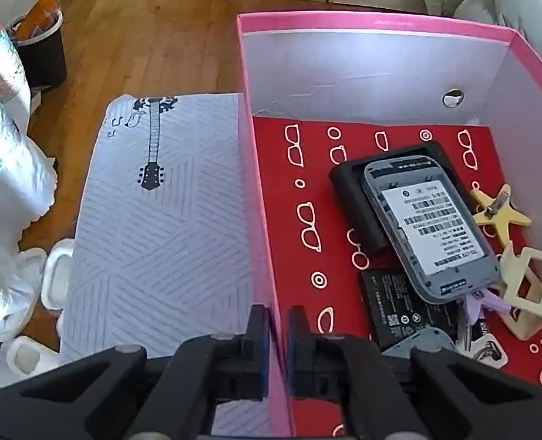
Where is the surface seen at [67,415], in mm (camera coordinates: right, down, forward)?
(-35, 33, 63)

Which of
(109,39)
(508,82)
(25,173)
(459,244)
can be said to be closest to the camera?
(459,244)

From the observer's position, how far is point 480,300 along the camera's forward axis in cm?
22.8

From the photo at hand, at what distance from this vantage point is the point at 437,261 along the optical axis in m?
0.232

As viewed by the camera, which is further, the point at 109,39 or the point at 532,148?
the point at 109,39

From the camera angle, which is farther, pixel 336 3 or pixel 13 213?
pixel 336 3

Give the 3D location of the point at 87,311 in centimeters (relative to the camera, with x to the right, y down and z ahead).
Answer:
(-11.3, 5.7, 24.9)

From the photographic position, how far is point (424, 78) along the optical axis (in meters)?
0.292

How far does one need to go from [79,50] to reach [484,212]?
1653mm

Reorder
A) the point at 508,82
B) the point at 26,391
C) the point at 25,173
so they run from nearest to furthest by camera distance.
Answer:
the point at 26,391
the point at 508,82
the point at 25,173

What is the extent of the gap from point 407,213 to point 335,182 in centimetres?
4.9

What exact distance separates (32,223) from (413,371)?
118.3 centimetres

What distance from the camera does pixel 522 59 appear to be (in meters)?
0.259

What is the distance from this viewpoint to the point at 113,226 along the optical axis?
0.283m

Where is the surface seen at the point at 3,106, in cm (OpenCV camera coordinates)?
(-60.0, -25.2, 82.0)

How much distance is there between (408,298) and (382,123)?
0.147m

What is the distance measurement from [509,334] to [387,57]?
19.9 cm

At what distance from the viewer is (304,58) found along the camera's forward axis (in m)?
0.270

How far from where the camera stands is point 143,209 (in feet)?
0.953

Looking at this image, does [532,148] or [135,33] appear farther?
[135,33]

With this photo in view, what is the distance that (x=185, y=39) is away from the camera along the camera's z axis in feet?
5.158

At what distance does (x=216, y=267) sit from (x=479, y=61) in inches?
9.38

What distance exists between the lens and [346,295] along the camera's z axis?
0.782ft
